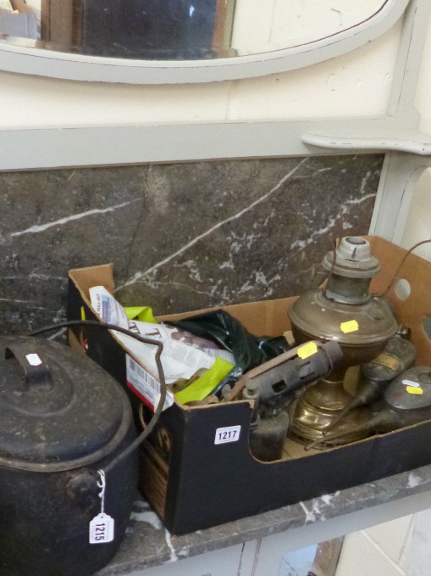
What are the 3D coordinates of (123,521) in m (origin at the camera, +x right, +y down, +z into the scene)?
(-0.12, 0.31, 0.98)

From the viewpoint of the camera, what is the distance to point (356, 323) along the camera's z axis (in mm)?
1224

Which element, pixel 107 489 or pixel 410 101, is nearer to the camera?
pixel 107 489

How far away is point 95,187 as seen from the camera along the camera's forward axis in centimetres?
129

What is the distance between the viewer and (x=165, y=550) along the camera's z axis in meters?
1.04

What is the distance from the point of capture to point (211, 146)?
4.40ft

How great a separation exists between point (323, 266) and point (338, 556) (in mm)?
534

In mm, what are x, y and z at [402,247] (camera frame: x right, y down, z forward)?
(388, -81, 1631)

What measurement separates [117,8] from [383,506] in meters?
0.90

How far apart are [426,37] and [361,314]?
0.58m

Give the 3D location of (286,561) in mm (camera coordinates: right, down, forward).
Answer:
(122, 467, 1280)

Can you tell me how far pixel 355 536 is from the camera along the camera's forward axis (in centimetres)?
134

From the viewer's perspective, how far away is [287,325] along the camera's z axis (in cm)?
151

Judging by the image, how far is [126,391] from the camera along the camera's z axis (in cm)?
111

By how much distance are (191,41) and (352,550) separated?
0.93 metres

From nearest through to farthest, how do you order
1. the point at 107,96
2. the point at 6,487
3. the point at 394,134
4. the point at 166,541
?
the point at 6,487
the point at 166,541
the point at 107,96
the point at 394,134

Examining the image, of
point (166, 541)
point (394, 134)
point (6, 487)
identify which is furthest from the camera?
point (394, 134)

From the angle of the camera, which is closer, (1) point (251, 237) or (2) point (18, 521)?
(2) point (18, 521)

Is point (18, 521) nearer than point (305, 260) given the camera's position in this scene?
Yes

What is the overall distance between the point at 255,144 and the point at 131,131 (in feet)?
0.76

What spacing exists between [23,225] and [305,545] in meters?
0.70

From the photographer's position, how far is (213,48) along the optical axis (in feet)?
4.18

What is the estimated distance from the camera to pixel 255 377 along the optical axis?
112cm
